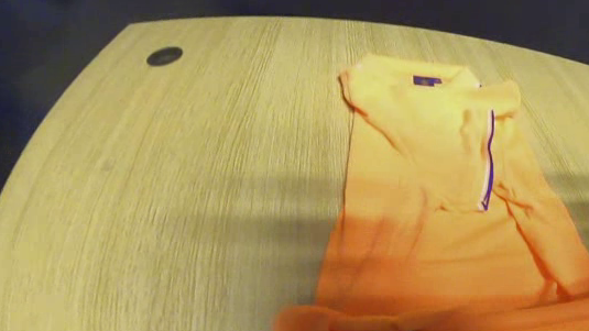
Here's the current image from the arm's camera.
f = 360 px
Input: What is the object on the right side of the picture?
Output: An orange shirt
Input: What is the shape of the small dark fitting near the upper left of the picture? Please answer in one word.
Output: Round
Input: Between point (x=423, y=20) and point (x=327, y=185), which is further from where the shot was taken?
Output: point (x=423, y=20)
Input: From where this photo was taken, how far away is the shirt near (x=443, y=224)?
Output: 29.5 centimetres
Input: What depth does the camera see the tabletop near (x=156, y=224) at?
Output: 30.9 centimetres
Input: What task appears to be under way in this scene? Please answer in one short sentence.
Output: A garment appears to be laid out flat for folding.
